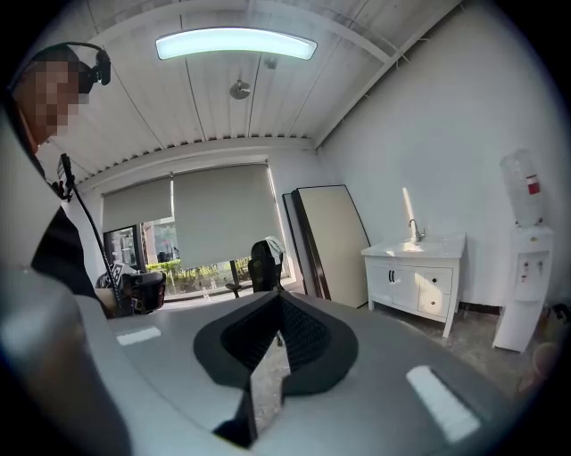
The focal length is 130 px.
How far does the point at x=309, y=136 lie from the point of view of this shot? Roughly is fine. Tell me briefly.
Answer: Close to 2.5 metres.
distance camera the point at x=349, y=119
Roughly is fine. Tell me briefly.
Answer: Depth: 1.7 metres.
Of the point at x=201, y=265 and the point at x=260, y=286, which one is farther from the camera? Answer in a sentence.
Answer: The point at x=201, y=265 is deeper.
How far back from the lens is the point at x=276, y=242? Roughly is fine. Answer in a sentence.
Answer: It's roughly 1.4 metres from the lens.
